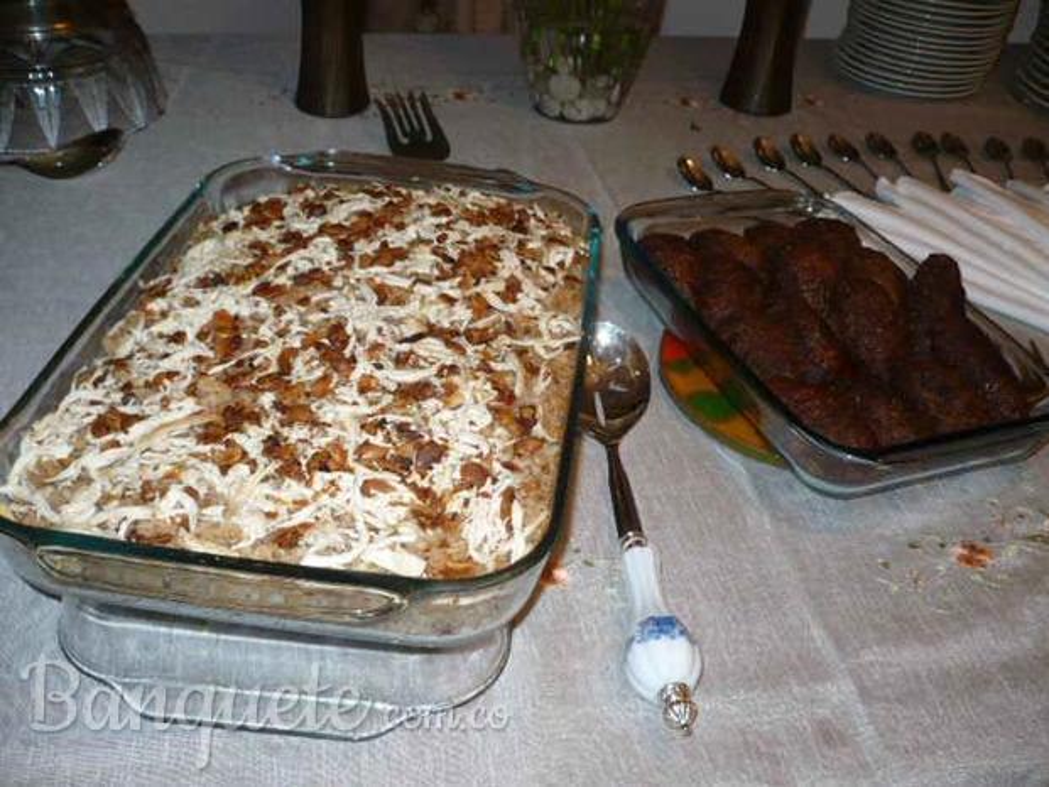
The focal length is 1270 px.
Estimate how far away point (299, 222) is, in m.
0.756
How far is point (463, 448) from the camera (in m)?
0.623
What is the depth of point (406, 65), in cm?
116.9
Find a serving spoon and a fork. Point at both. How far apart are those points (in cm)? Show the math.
Serving spoon: pixel (654, 627), depth ≈ 61.3 cm
Fork: pixel (413, 127), depth ≈ 100.8 cm
Difference in the image plane ≈ 35.6 cm
Depth difference = 100.8 - 61.3 = 39.5 cm
Distance = sqrt(difference in the image plane^2 + depth difference^2) = sqrt(35.6^2 + 39.5^2) = 53.2 cm
